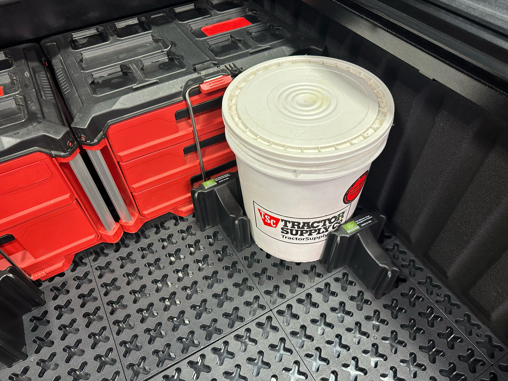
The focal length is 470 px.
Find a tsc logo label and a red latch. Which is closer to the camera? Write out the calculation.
Tsc logo label: at (298, 225), depth ≈ 92.9 cm
Red latch: at (225, 26), depth ≈ 109.8 cm
Comparison: 92.9 < 109.8
Closer: tsc logo label
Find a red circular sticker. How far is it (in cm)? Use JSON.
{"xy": [355, 189], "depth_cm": 89.7}
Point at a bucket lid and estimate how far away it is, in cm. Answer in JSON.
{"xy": [308, 109], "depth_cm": 85.5}
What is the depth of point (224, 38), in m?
1.069
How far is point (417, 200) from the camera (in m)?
0.993
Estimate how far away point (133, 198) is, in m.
1.062
